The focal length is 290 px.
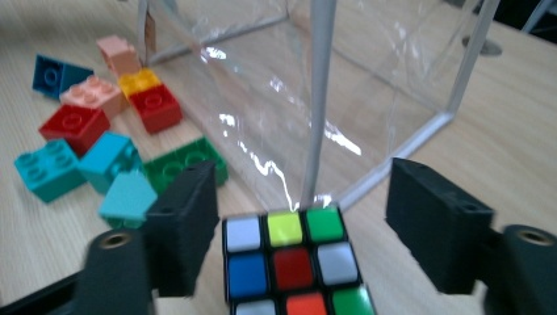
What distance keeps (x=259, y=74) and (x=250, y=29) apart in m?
0.094

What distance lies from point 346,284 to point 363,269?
0.256 ft

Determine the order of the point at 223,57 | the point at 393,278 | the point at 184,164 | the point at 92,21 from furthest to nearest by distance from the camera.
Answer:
the point at 92,21
the point at 223,57
the point at 184,164
the point at 393,278

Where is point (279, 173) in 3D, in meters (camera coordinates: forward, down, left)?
(0.219, 0.013, -0.001)

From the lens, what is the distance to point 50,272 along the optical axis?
0.166m

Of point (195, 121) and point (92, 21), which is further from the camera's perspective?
point (92, 21)

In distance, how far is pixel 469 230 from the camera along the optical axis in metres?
0.065

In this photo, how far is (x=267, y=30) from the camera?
357 millimetres

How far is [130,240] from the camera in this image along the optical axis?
0.200 ft

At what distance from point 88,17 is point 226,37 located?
7.29 inches

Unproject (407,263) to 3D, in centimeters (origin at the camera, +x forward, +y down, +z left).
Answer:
(18.0, 6.7, -8.2)

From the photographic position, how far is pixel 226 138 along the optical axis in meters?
0.239

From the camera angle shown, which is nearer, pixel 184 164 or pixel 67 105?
pixel 184 164

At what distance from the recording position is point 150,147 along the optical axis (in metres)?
0.228

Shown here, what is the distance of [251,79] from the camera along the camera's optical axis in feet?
0.958

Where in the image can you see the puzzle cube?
(293, 261)

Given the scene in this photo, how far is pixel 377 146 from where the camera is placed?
0.794 feet

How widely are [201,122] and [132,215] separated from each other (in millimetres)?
112
